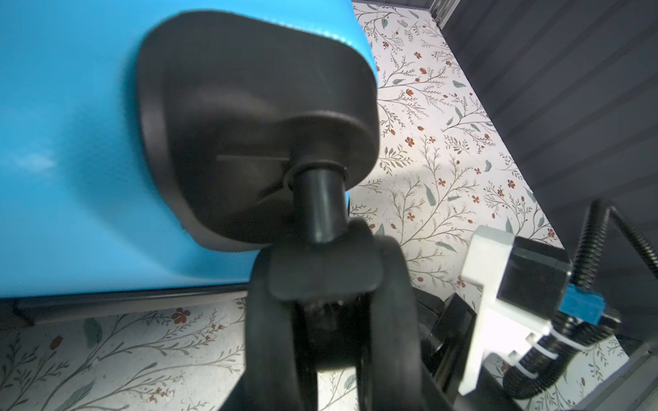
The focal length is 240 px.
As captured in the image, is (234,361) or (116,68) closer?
(116,68)

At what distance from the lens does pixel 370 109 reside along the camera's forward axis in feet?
0.220

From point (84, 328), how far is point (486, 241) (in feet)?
1.045

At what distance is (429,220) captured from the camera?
0.341m

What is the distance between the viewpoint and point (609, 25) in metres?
0.346

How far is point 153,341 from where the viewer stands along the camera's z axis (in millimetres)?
218

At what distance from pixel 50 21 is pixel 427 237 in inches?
13.74

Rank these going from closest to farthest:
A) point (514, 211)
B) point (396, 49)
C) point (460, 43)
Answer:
point (514, 211)
point (396, 49)
point (460, 43)

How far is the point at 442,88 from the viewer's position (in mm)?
459

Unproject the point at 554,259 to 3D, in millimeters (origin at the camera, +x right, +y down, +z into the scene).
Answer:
(111, 25, 115)

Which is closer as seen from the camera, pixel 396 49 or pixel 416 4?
pixel 396 49

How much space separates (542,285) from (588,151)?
44.2 centimetres

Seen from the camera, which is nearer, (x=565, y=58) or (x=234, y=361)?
(x=234, y=361)

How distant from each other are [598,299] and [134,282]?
0.235 m

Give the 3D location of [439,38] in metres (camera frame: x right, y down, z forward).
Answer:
(0.244, -0.344, 0.520)

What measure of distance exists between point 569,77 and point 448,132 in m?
0.216

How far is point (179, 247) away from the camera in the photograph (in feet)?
0.280

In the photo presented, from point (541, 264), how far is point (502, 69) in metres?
0.545

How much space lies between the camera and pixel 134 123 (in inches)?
2.38

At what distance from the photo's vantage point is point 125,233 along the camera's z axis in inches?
2.90

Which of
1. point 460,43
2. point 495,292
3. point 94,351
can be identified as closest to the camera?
point 495,292

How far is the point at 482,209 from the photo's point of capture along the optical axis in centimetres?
37.4

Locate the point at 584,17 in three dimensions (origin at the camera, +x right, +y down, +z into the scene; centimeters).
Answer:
(40.4, -27.8, 37.0)
